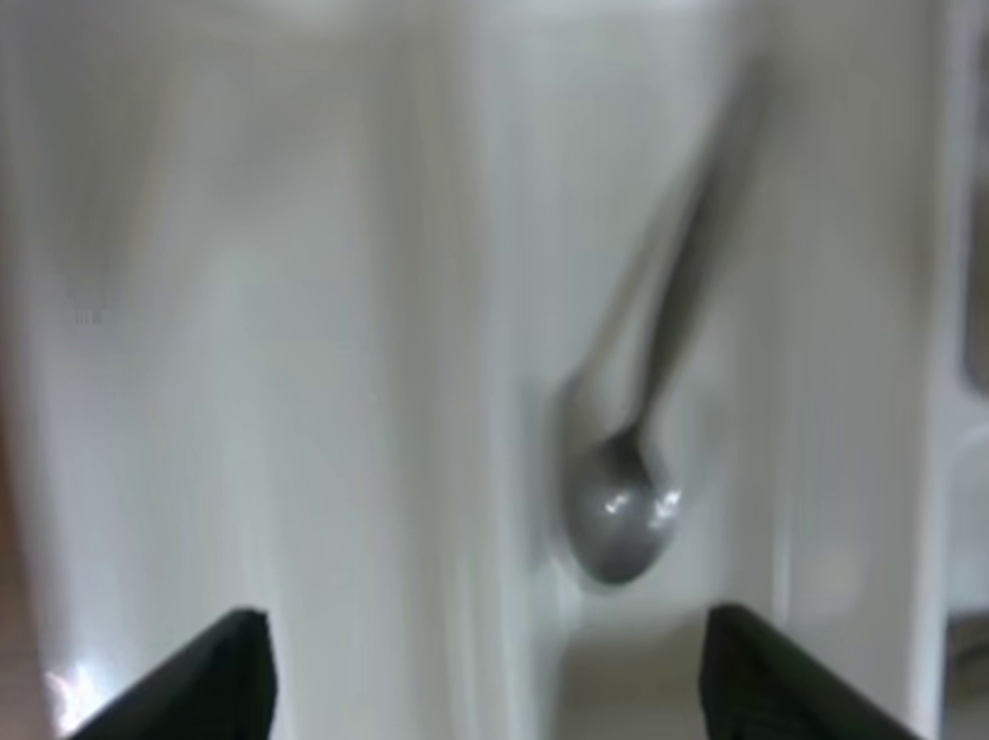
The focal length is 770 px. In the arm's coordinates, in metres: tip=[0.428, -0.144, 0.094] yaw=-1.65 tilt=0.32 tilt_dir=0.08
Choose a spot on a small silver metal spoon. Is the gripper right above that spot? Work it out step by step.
Small silver metal spoon: at (623, 481)
Going straight down, the gripper lands at: (511, 455)
Gap right in the image ≈ 0.029 m
Gap up in the image ≈ -0.006 m
Image right, in the arm's axes = (cos(yaw), sin(yaw)) = (cos(-1.65), sin(-1.65)) = (-0.079, -0.997)
Image up, in the arm's axes = (-sin(yaw), cos(yaw)) = (0.997, -0.079)
Move = gap right × image right + gap up × image up = 0.029 × (-0.079, -0.997) + (-0.006) × (0.997, -0.079) = (-0.008, -0.028) m
Goal = tip + move = (0.428, -0.144) + (-0.008, -0.028) = (0.420, -0.172) m
Distance to move = √((-0.008)² + (-0.028)²) = 0.029 m
Lined up (within 0.02 m)? 0.029 ≥ 0.02, so no
